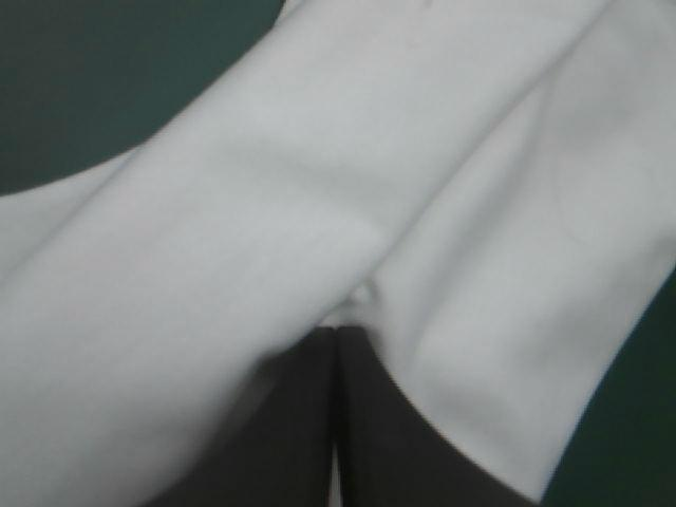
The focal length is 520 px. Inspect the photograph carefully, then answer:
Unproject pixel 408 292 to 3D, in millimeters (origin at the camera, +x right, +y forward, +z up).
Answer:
(17, 121, -15)

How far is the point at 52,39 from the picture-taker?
0.337 ft

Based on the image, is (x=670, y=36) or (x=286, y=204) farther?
(x=670, y=36)

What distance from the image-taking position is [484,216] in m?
0.13

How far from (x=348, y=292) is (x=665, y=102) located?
0.377ft

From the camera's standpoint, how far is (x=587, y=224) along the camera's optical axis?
0.465 feet

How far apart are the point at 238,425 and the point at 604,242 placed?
0.11m

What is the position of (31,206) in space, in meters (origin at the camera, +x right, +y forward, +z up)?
(-0.057, 0.100, 0.004)

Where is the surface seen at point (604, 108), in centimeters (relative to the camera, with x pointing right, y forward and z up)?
(7.7, 15.0, 3.4)

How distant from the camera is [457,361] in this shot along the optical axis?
0.410 feet

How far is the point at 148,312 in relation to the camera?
100mm

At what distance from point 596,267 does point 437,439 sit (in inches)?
3.51

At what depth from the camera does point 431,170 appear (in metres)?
0.12

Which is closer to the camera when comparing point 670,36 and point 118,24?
point 118,24

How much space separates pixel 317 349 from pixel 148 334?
0.106 ft

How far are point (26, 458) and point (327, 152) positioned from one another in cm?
8.0

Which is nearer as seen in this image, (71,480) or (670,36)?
(71,480)

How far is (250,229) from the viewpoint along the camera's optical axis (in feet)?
0.35

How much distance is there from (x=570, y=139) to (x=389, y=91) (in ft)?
0.20

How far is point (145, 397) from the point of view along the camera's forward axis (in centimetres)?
9.9

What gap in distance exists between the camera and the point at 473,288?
0.13 meters
